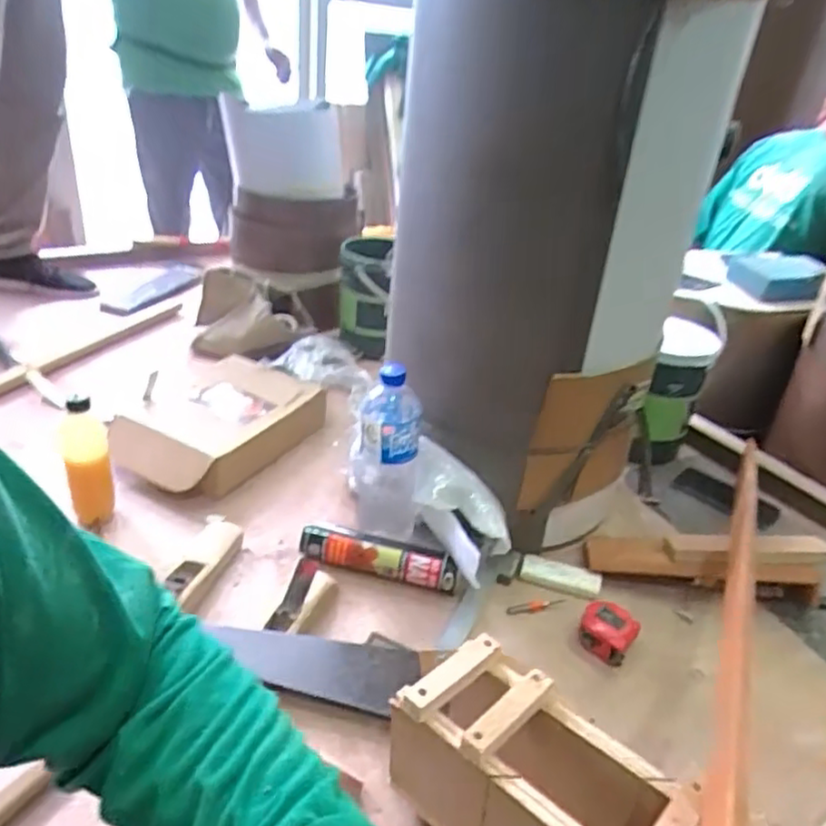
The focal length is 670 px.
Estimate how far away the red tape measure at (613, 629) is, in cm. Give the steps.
Opposite edges: (582, 613), (633, 642)
Actual span across the view: about 7.2 cm
Apparent span = sqrt((633 - 582)^2 + (642 - 613)^2) = 59 px
Distance = focal length * actual span / apparent span = 670 * 7.2 / 59 = 81.8 cm
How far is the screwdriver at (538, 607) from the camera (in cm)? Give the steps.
Opposite edges: (505, 611), (564, 601)
Actual span across the view: about 7.7 cm
Apparent span = sqrt((564 - 505)^2 + (611 - 601)^2) = 60 px
Distance = focal length * actual span / apparent span = 670 * 7.7 / 60 = 86.0 cm
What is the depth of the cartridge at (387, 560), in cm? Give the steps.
Opposite edges: (300, 539), (457, 575)
Actual span across the view: about 21.5 cm
Apparent span = sqrt((457 - 300)^2 + (575 - 539)^2) = 161 px
Distance = focal length * actual span / apparent span = 670 * 21.5 / 161 = 89.5 cm
